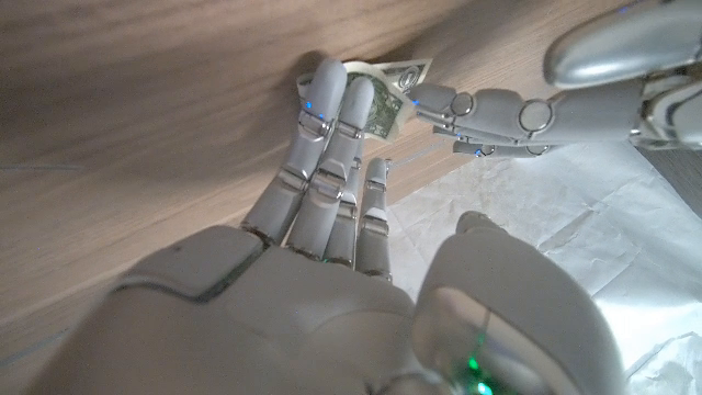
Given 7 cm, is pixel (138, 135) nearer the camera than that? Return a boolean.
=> False
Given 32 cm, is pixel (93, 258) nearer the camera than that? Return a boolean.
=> True
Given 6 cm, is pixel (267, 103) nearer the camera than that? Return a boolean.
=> False
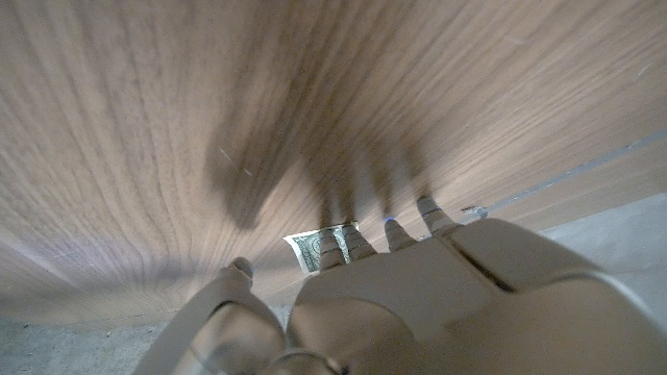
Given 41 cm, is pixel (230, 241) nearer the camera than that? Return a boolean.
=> True
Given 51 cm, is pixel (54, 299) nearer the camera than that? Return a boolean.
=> True
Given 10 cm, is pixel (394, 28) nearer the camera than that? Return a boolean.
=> True
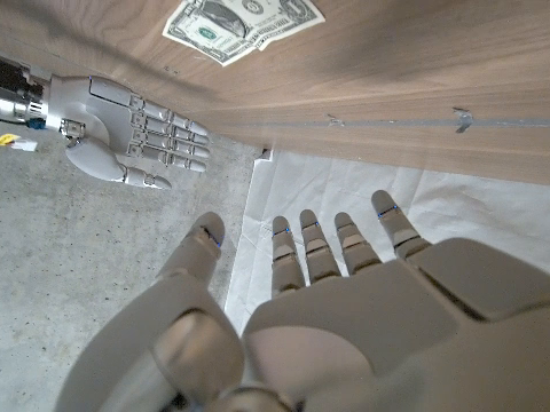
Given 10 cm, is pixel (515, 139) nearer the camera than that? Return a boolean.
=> False
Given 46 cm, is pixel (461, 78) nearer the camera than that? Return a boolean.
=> True
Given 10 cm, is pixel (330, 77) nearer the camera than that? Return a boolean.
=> False
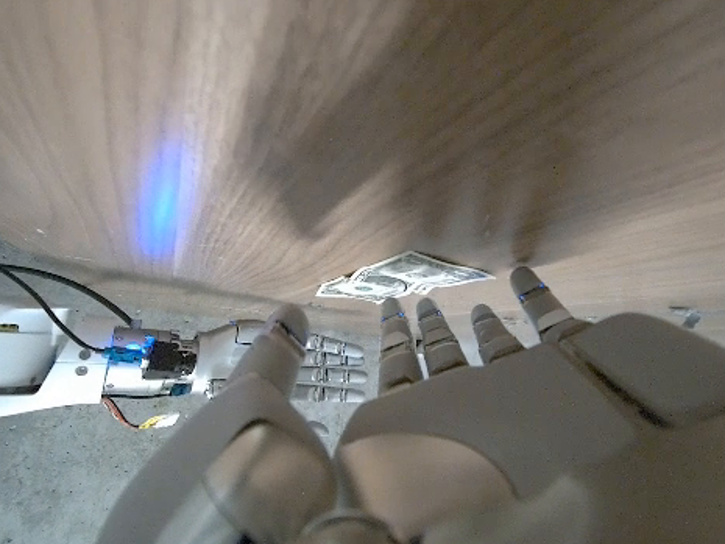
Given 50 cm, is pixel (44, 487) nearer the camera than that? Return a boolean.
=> False
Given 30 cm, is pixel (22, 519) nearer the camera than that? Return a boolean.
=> False
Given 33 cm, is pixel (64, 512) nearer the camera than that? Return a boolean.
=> False
